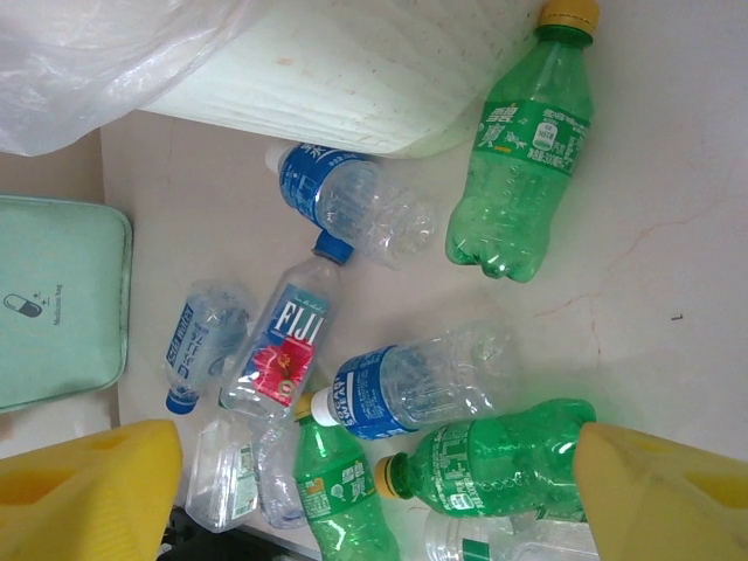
To make the translucent green soda bottle seen at 535,117 as far from the camera as the white cap seen at 320,411, which way would the translucent green soda bottle seen at 535,117 need to move, away from the camera or toward the camera?
Away from the camera
After an up-down flip of the picture, where would the translucent green soda bottle seen at 535,117 sit relative to the white cap seen at 320,411: left or right?
Right
If someone said the translucent green soda bottle seen at 535,117 is to the right of the white cap seen at 320,411 in this photo, would they be wrong?
No
A scan reads the image's pixels row by row starting from the bottom. Which does it reach first, the white cap seen at 320,411 or the translucent green soda bottle seen at 535,117?
The white cap
